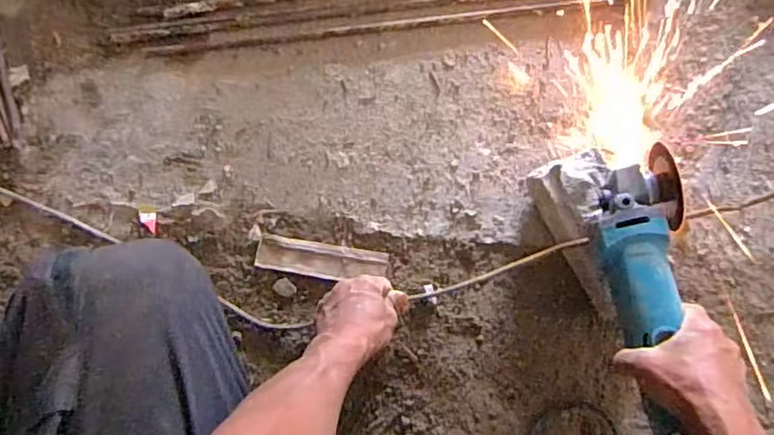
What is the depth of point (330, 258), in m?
0.69
